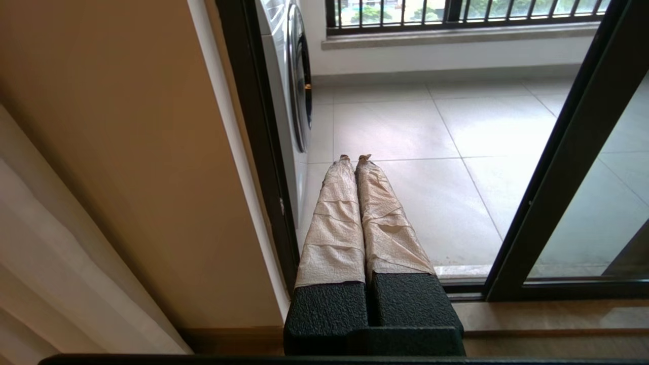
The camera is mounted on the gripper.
viewer distance to the surface at x=313, y=122 ... 193 cm
true distance the surface at x=313, y=122 to the surface at x=193, y=110 ... 150 cm
farther target (the surface at x=61, y=164, the surface at x=193, y=110) ... the surface at x=61, y=164
Euclidean distance the surface at x=632, y=53 to the surface at x=548, y=256 ... 81 cm
the surface at x=548, y=256 vs the surface at x=632, y=53 farther ... the surface at x=548, y=256
the surface at x=150, y=152 z distance from camera ... 51 cm
